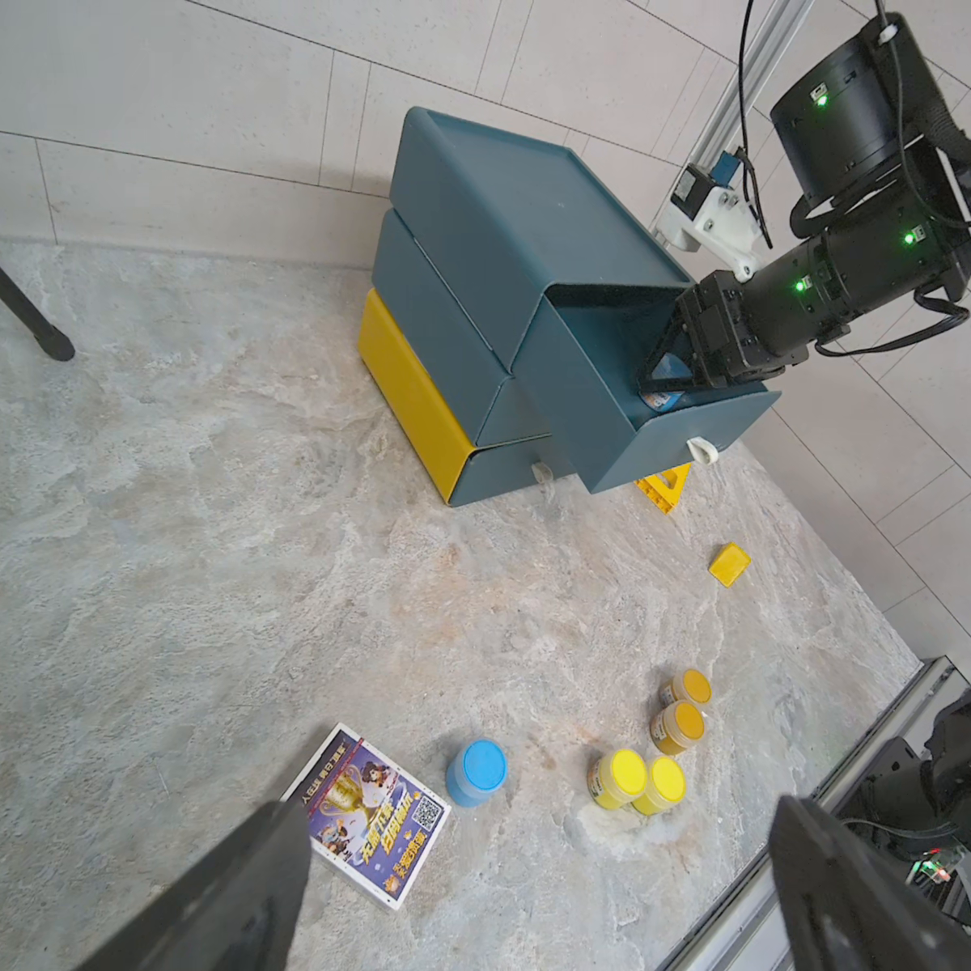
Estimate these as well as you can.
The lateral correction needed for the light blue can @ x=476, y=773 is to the left.
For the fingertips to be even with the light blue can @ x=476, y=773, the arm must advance 16.0 centimetres.
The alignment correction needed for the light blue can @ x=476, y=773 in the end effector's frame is 4.4 centimetres to the left and 20.0 centimetres down.
